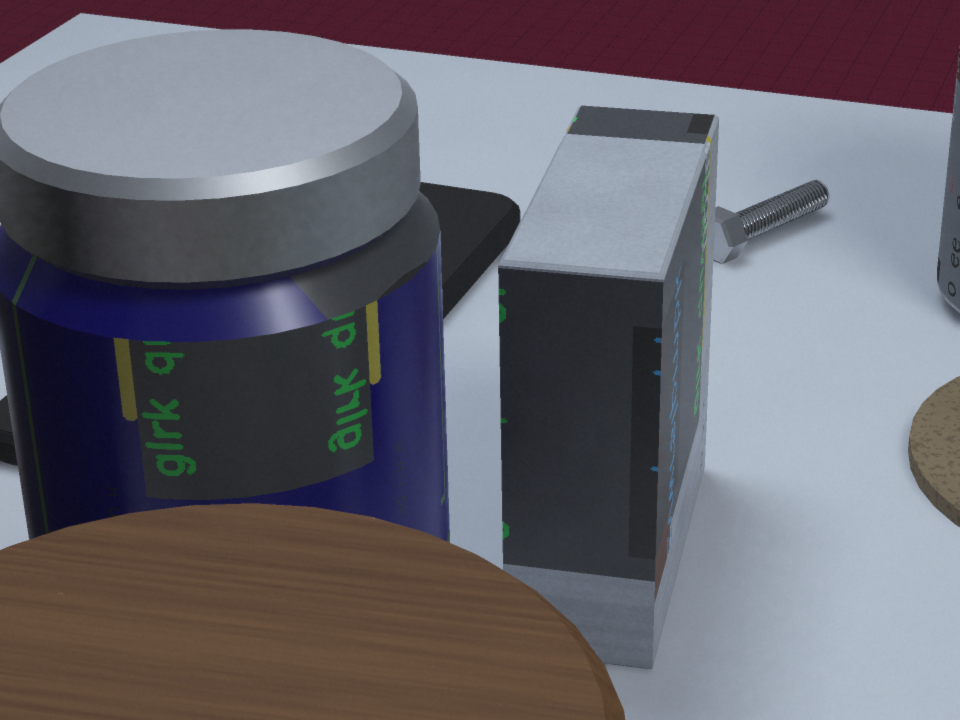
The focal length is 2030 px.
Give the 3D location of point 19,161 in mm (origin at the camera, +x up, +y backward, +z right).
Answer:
(25, -252, -57)

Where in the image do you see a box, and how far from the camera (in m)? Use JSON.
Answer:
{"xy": [609, 371], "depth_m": 0.350}

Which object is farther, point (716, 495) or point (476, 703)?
point (716, 495)

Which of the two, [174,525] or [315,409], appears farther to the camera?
[315,409]

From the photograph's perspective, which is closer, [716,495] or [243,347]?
[243,347]

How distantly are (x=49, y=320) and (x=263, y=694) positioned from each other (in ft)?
0.30

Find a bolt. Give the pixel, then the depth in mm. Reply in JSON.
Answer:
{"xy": [764, 218], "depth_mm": 533}

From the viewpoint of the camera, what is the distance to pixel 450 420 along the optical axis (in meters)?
0.46

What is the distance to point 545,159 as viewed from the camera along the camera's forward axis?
1.936 feet

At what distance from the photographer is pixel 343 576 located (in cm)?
19.4

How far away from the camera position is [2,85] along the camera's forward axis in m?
0.65

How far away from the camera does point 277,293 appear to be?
25.3 cm

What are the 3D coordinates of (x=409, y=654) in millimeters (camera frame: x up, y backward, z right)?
(-27, -183, -6)

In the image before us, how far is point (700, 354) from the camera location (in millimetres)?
409

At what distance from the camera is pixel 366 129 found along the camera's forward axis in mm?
257

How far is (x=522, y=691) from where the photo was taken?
0.18 meters

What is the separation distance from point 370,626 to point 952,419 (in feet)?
0.94

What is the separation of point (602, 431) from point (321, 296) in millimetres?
111

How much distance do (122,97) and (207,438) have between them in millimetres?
48
